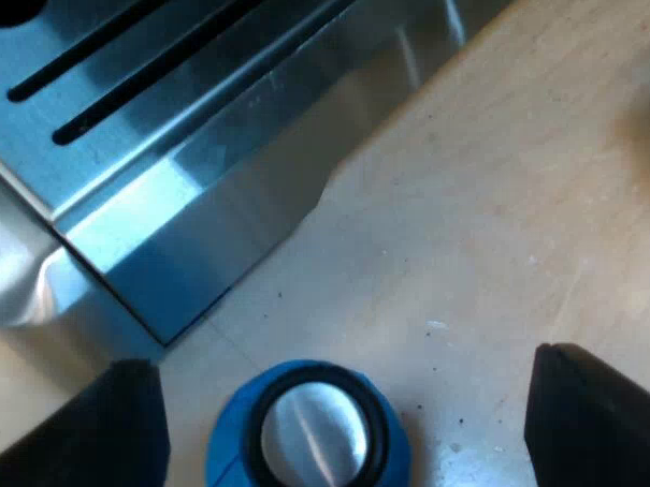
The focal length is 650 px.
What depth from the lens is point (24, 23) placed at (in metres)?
0.15

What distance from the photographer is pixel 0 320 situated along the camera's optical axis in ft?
0.43

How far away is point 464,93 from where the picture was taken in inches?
8.72

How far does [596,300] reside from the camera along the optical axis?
0.19 m

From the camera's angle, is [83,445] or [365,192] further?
[365,192]

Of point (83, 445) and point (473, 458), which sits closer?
point (83, 445)

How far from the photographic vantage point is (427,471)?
0.17 meters

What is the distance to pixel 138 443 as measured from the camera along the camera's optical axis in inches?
4.11

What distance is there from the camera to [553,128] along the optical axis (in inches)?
8.57

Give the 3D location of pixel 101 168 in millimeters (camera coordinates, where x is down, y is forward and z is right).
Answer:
(-16, 138, -47)

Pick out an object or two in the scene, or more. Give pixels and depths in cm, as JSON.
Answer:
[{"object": "blue tamper", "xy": [309, 439], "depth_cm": 10.5}]

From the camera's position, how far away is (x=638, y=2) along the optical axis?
0.794 feet

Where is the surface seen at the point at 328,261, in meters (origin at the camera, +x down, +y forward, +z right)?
(0.005, 0.194, 0.001)

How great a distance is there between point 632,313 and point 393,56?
0.10 m

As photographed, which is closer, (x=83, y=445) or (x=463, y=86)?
(x=83, y=445)

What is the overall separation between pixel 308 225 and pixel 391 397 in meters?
0.06

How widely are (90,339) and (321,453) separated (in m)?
0.06

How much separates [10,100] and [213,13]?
0.05 metres
